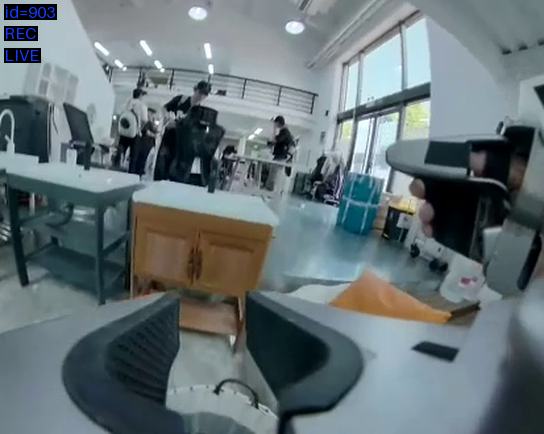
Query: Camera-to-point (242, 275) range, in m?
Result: 0.85 m
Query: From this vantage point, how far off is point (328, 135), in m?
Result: 5.93 m
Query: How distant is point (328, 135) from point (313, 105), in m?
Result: 1.60 m
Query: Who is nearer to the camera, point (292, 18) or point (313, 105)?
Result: point (292, 18)
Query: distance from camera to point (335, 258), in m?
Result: 1.94 m
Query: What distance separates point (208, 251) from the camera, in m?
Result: 0.79 m
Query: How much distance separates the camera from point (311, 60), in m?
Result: 5.83 m
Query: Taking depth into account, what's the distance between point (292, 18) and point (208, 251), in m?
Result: 6.93 m
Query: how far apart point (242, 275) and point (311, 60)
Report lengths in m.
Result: 7.61 m
